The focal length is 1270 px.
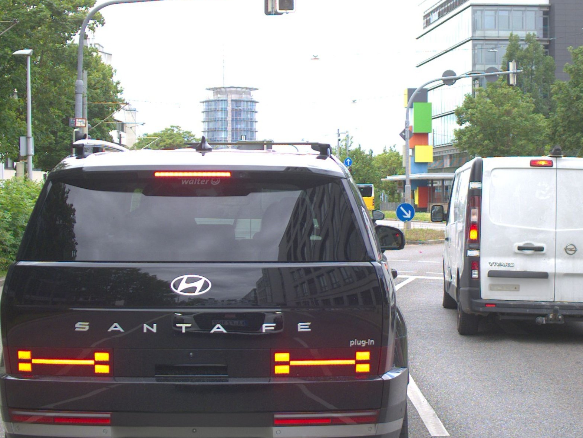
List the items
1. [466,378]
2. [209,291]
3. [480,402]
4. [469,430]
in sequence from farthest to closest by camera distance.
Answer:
[466,378] > [480,402] > [469,430] > [209,291]

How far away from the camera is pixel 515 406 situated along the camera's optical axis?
938cm

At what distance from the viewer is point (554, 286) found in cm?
1283

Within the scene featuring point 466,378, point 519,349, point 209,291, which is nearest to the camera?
point 209,291

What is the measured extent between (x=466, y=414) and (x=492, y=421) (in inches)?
12.7

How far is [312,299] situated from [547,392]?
5.23 m

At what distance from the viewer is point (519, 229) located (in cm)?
1300

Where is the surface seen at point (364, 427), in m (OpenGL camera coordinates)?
(0.30, -0.84, -5.19)

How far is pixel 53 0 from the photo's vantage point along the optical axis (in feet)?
164

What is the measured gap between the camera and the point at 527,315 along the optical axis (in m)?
12.9

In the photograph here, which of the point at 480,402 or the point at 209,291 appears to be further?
the point at 480,402

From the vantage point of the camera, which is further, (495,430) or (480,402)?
(480,402)

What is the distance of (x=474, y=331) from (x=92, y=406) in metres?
8.84

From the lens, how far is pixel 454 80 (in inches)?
1899

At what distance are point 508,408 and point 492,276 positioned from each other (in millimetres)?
3951

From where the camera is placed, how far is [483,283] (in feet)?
42.6

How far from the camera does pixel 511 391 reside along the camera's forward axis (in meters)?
10.2

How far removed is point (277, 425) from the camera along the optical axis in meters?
5.13

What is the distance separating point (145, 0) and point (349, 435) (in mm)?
24649

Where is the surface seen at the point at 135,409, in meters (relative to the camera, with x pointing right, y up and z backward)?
(-0.64, -0.78, -5.22)

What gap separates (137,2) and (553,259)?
59.2 feet

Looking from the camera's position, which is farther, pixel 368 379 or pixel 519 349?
pixel 519 349

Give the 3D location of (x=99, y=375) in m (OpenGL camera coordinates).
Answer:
(-0.79, -0.64, -5.25)
